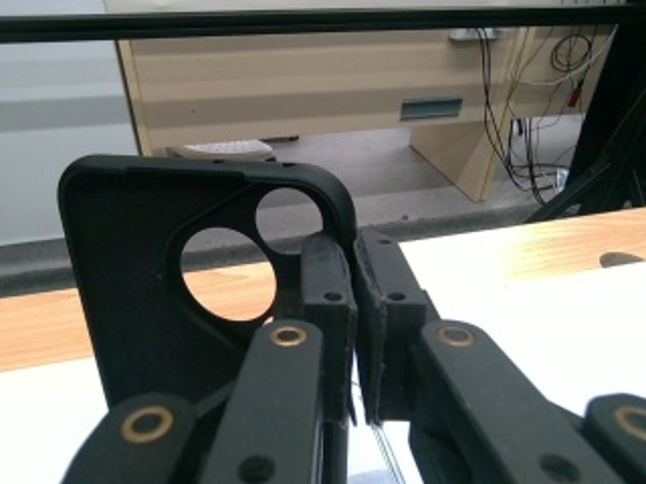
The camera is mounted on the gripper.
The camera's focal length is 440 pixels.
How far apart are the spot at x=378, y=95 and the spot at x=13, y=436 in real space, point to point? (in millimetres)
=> The Euclidean distance from the spot at x=378, y=95 to the spot at x=13, y=436 measures 1316 mm.
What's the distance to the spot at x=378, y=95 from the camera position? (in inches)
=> Measured from the camera, the spot at x=378, y=95 is 53.7 in away.
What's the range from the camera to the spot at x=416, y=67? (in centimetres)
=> The distance from the camera to the spot at x=416, y=67 is 133.7 cm.
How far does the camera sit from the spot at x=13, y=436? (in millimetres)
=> From where the picture was taken, the spot at x=13, y=436 is about 219 mm away.
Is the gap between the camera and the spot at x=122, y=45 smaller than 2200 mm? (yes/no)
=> Yes
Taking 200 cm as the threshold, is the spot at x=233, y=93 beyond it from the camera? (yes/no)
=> No
